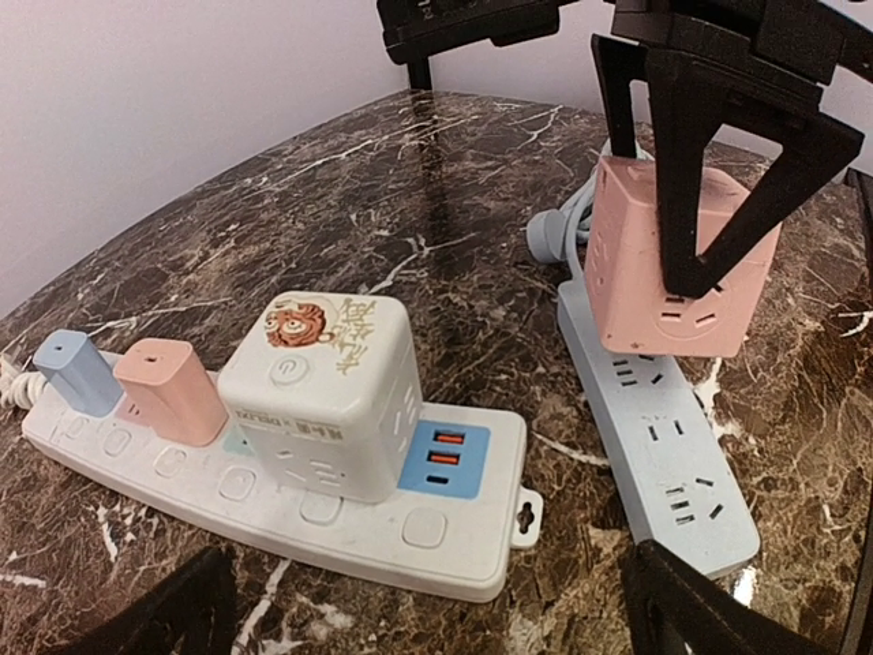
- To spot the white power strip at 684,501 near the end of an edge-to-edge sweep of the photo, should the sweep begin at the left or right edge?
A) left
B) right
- A)
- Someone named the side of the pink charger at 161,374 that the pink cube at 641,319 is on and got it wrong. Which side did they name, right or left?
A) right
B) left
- B)
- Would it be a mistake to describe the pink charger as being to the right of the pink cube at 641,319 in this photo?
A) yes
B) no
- A)
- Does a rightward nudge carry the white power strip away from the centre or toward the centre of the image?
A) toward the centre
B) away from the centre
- B)
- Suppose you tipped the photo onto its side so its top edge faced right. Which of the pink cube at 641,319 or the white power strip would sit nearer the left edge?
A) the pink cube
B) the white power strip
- B)
